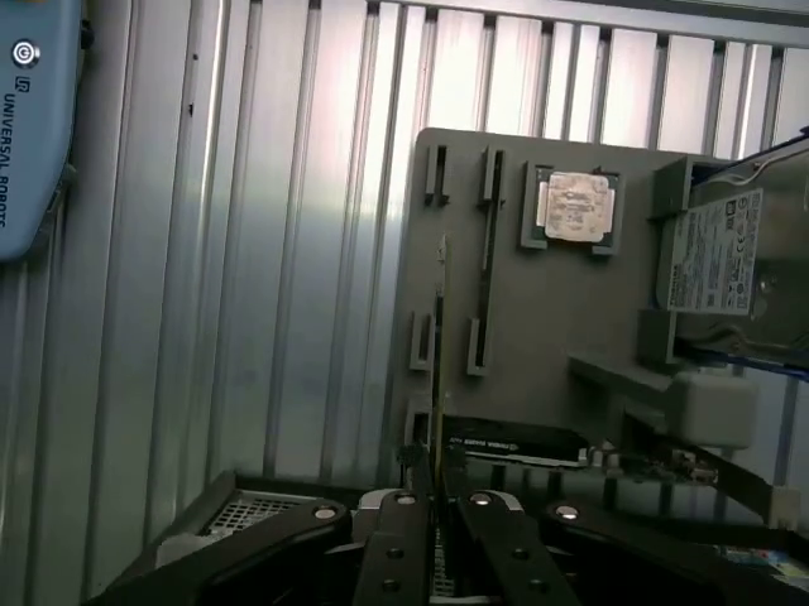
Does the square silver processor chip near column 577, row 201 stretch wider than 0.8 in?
Yes
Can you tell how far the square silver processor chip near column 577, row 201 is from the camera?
About 12.6 in
